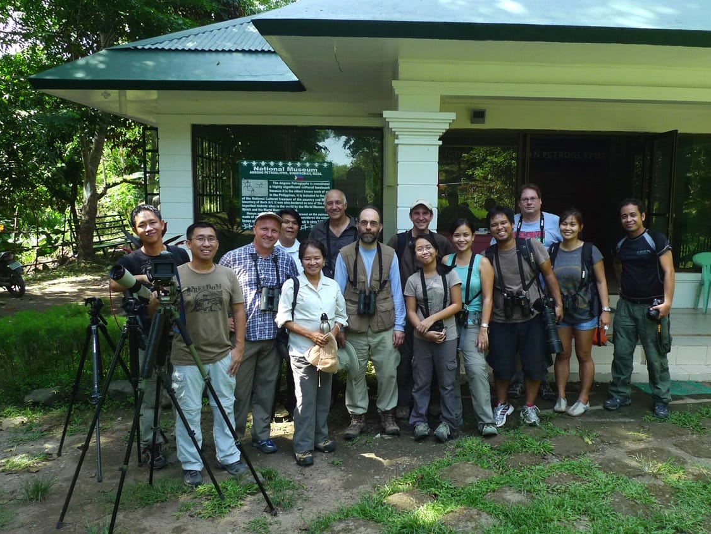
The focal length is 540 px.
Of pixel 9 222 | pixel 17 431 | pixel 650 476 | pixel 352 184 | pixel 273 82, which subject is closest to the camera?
pixel 650 476

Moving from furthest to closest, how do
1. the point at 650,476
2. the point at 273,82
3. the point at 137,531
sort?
1. the point at 273,82
2. the point at 650,476
3. the point at 137,531

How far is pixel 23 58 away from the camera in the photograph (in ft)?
37.7

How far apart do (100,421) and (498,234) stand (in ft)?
12.1

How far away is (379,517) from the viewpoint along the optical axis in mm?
3073

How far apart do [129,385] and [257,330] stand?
1902 millimetres

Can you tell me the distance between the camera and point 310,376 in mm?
3828

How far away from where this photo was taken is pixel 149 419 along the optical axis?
3771mm

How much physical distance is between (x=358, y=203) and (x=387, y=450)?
11.7 feet

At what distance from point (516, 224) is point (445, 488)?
2.35m

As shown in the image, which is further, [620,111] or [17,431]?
[620,111]

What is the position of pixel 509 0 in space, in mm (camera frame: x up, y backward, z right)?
(2051, -4174, 1188)

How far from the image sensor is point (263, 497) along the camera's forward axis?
3.36 metres

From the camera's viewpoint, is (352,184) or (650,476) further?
(352,184)

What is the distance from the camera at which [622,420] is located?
4.42 m

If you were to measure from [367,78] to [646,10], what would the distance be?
2.54 metres

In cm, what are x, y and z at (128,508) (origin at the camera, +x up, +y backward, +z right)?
(-146, -324, -138)

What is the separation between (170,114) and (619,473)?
18.8 ft

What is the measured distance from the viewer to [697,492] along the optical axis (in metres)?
3.31

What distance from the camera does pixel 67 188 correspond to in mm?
14213

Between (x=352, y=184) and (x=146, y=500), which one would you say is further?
(x=352, y=184)

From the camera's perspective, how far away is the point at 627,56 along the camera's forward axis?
4.69 meters

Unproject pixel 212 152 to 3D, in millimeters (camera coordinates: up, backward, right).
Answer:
(1383, -6515, -1733)
